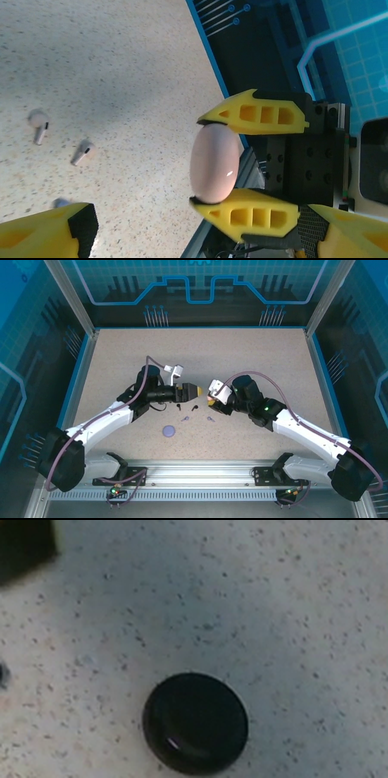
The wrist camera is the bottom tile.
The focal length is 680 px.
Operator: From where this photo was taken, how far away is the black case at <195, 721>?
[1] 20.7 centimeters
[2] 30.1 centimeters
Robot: 2
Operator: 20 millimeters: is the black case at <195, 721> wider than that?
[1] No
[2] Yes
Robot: 2
